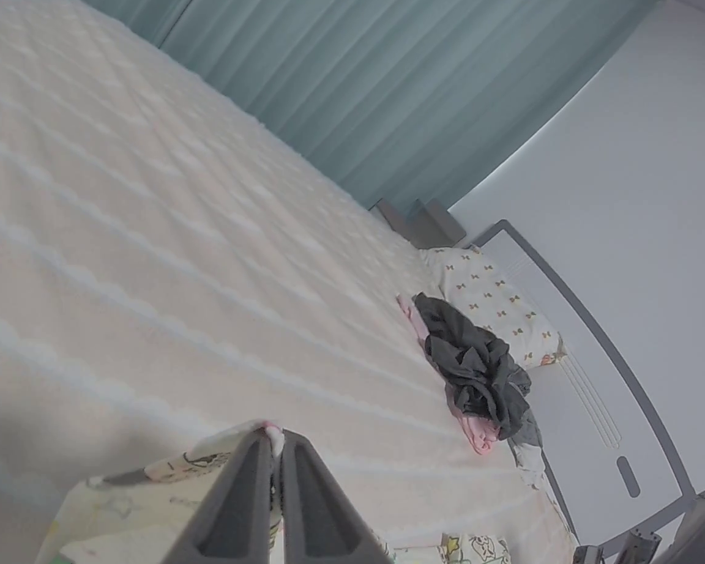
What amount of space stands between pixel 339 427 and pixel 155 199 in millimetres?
334

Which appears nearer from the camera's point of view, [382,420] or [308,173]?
[382,420]

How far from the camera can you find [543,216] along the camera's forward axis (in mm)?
1502

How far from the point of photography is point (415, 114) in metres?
1.386

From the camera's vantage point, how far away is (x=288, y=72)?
1062mm

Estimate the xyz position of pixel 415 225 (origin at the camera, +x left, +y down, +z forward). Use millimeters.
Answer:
(-383, -336, 1927)

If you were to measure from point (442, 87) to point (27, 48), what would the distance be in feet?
4.944

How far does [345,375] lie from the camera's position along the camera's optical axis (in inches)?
16.08

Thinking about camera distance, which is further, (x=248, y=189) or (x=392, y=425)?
(x=248, y=189)

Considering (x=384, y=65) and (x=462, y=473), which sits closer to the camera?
(x=462, y=473)

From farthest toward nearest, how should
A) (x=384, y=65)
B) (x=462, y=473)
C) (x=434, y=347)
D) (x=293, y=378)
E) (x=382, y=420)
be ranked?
(x=384, y=65) > (x=434, y=347) > (x=462, y=473) > (x=382, y=420) > (x=293, y=378)

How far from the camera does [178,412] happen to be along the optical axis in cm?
19.5

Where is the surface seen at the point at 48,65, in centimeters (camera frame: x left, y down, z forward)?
(42.8, -32.8, 26.6)

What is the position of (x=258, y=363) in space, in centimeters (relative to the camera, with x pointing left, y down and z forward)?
(8.9, 8.0, 29.5)

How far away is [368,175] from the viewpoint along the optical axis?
155.2cm

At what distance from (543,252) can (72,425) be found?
66.92 inches

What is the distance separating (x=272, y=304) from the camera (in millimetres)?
376

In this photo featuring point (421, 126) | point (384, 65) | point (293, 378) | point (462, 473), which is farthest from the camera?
point (421, 126)

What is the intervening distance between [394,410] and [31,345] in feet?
1.433

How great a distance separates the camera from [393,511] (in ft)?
1.021

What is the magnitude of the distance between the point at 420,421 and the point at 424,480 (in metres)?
0.109

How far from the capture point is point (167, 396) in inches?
7.69

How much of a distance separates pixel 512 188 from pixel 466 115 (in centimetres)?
47.9
